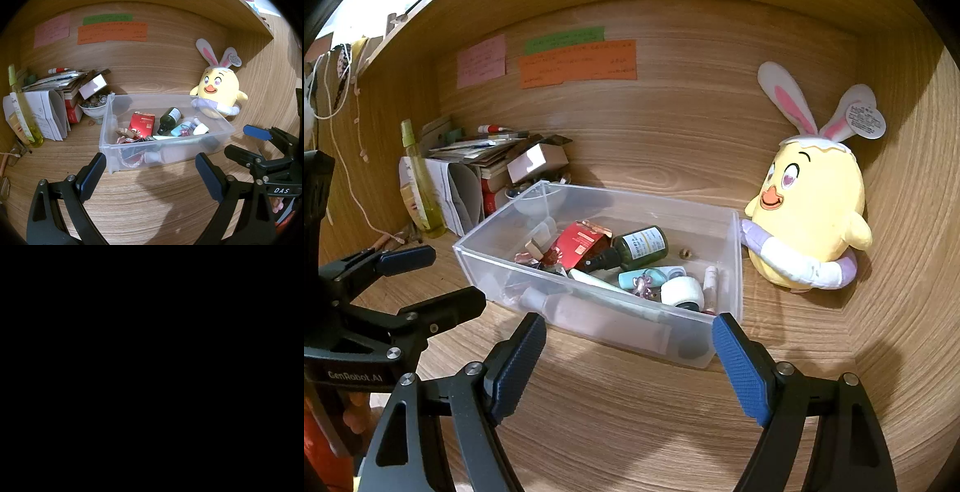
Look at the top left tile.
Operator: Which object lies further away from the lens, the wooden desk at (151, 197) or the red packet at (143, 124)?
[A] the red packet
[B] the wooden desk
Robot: A
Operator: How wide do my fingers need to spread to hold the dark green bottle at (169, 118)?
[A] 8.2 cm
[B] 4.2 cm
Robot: B
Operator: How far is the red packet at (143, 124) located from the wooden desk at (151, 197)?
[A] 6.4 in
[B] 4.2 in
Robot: A
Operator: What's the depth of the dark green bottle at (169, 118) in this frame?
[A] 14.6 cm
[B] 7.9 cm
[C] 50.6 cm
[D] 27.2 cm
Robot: D
